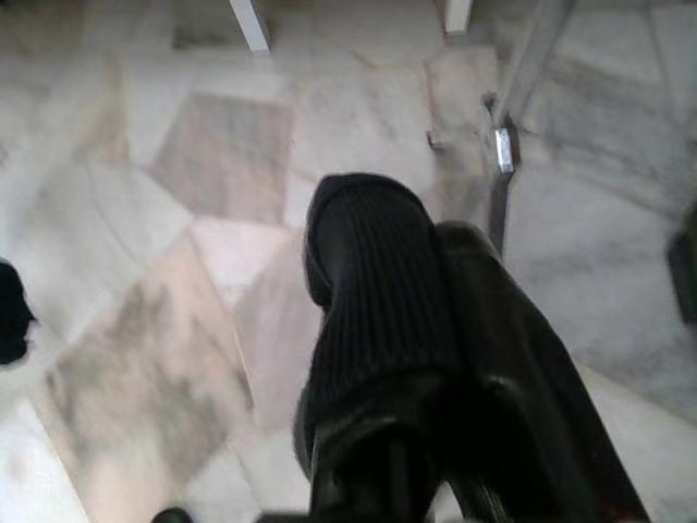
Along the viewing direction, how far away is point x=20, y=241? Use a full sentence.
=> Point x=20, y=241 is at a depth of 0.836 metres.
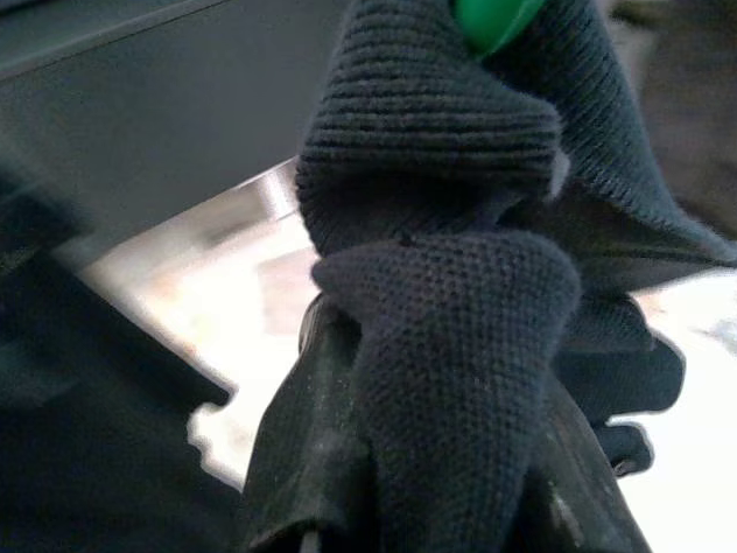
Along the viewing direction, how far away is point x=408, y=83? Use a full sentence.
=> Point x=408, y=83 is at a depth of 0.058 metres.
